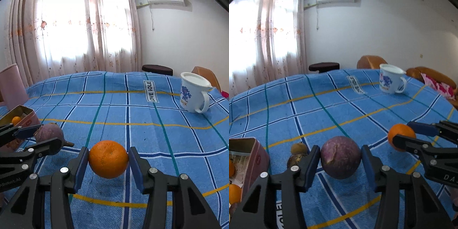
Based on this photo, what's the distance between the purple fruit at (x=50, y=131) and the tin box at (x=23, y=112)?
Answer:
27.7 cm
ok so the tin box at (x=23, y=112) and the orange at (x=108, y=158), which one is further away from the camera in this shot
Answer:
the tin box
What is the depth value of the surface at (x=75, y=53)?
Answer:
111.4 cm
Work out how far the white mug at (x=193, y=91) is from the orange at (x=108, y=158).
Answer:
26.9 cm
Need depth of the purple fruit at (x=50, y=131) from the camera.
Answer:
13.1 cm
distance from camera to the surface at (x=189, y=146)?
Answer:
16.3 cm
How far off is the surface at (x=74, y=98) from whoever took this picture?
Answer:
35.5 cm
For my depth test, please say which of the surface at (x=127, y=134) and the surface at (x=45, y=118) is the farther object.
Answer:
the surface at (x=45, y=118)
